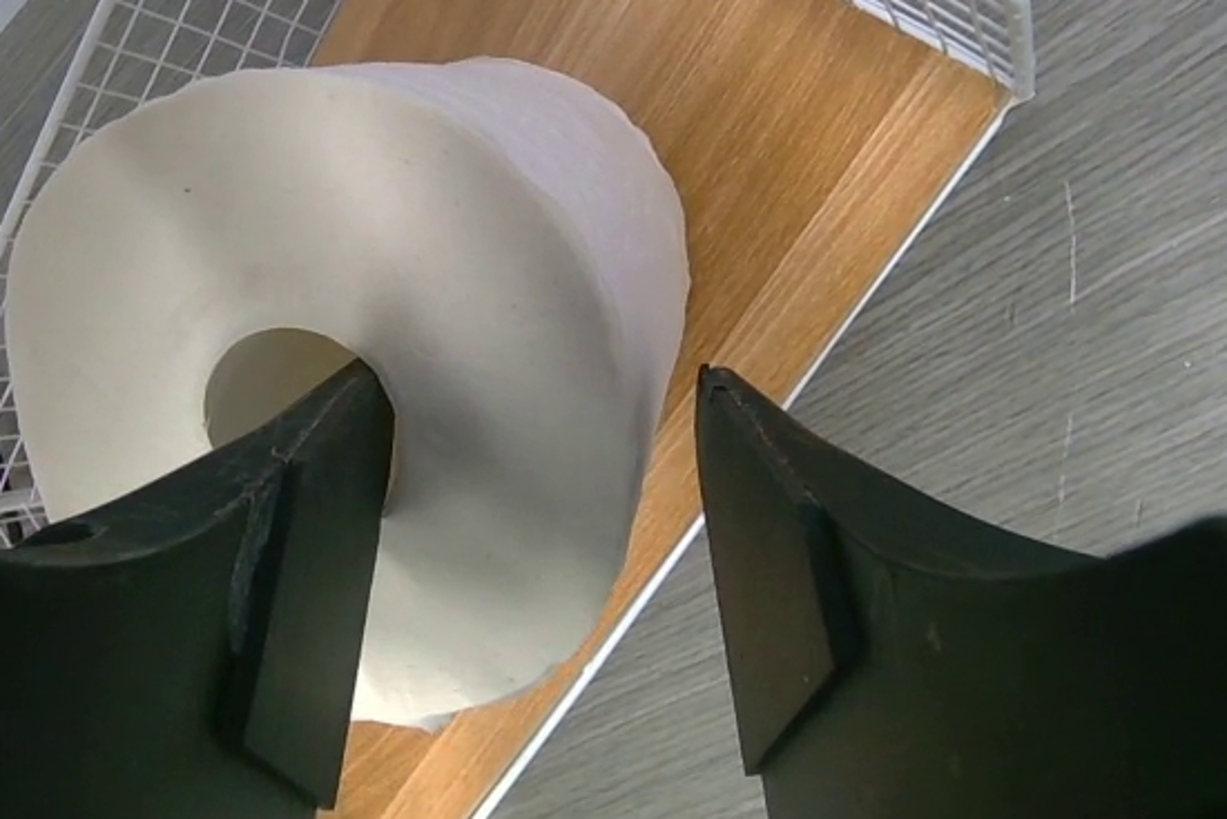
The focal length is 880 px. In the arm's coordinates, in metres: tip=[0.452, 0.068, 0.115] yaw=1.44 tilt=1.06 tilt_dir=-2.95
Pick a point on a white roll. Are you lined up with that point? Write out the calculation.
White roll: at (460, 219)
Where the gripper would land if it went straight down: (544, 390)
Gap right in the image ~ 0.005 m (measured parallel to the ground, though from here the point appears left of the landing spot)
Gap up in the image ~ 0.024 m
Image right, in the arm's axes = (cos(yaw), sin(yaw)) = (cos(1.44), sin(1.44)) = (0.130, 0.991)
Image up, in the arm's axes = (-sin(yaw), cos(yaw)) = (-0.991, 0.130)
Move = gap right * image right + gap up * image up = 0.005 * (0.130, 0.991) + 0.024 * (-0.991, 0.130) = (-0.023, 0.008) m
New position = tip + move = (0.452, 0.068) + (-0.023, 0.008) = (0.429, 0.076) m
Length of the move = sqrt((-0.023)**2 + 0.008**2) = 0.024 m
Lined up (within 0.02 m)? 0.024 >= 0.02, so no
